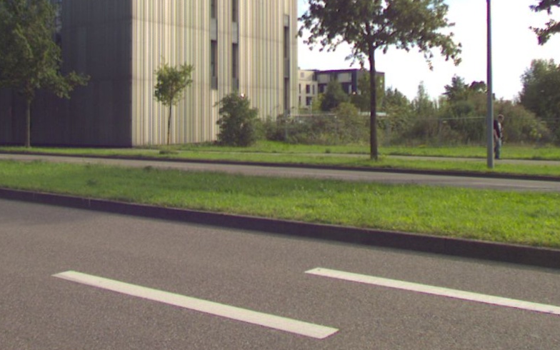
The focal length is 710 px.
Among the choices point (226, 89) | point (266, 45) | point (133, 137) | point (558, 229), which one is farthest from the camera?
point (266, 45)

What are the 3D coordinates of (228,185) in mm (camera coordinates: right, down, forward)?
(-941, 174, 12945)

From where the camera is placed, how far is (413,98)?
63.1 meters

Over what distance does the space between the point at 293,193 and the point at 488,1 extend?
45.7ft

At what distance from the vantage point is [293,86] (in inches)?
2214

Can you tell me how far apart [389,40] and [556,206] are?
15.8 metres

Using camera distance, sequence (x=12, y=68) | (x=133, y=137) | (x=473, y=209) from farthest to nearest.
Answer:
(x=133, y=137) → (x=12, y=68) → (x=473, y=209)

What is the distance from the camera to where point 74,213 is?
10545 millimetres

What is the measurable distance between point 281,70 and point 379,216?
154 feet

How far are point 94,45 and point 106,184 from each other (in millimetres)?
33548

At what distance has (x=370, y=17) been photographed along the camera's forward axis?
23565mm

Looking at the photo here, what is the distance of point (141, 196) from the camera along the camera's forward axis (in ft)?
35.0

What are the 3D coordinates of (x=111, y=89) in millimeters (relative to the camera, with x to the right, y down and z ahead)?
(-10419, -5108, 43073)

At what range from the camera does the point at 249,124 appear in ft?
142

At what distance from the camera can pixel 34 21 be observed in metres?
36.8

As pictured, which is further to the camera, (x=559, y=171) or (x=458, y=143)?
(x=458, y=143)

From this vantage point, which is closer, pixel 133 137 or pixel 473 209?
pixel 473 209

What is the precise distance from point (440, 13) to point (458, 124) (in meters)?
29.7

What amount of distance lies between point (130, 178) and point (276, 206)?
5311 mm

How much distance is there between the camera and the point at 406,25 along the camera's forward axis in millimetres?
23165

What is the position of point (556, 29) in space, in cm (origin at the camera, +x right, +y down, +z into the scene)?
(846, -439, 2249)

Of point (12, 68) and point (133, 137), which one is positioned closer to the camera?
point (12, 68)

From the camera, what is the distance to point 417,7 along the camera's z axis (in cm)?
2390
